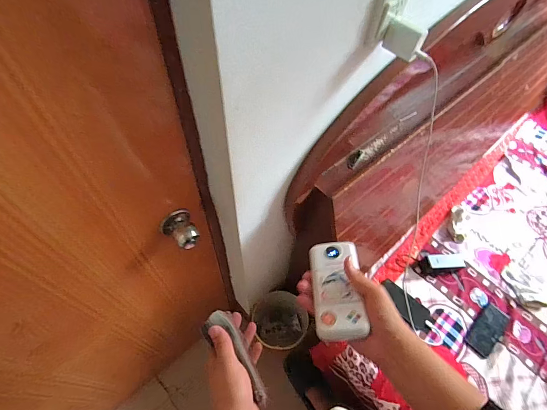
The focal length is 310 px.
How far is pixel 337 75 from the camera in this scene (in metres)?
0.593

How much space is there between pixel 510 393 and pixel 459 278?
334 millimetres

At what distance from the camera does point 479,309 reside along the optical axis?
3.269 feet

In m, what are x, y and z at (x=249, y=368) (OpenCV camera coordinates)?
(-0.031, 0.215, 0.412)

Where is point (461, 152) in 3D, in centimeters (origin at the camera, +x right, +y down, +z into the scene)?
(73.0, -20.4, 121.6)

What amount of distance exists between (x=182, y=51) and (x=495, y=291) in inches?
45.52

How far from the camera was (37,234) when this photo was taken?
470mm

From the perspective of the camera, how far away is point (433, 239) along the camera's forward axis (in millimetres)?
1120

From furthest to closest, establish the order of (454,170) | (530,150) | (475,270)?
(530,150) → (454,170) → (475,270)

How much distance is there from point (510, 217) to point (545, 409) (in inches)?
24.95

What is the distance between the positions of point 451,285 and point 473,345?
0.182 m

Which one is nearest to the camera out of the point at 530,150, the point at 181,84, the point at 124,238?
the point at 181,84

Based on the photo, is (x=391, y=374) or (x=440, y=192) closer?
(x=391, y=374)

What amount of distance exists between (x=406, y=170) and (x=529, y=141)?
0.971 m

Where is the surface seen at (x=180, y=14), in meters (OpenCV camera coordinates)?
(-0.117, -0.241, 0.398)

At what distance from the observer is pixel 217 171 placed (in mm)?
644

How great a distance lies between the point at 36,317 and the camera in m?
0.576

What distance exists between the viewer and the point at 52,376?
722mm

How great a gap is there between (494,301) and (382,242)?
0.407 metres

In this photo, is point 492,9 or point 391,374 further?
point 492,9

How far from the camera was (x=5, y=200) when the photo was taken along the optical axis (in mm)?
401

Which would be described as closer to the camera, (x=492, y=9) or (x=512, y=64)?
(x=492, y=9)

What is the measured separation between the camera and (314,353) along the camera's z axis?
1.165 metres
